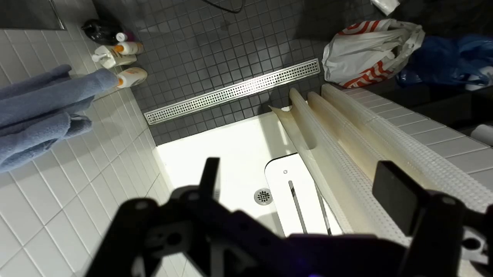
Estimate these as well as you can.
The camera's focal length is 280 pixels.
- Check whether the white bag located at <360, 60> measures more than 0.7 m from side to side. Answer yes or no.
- No
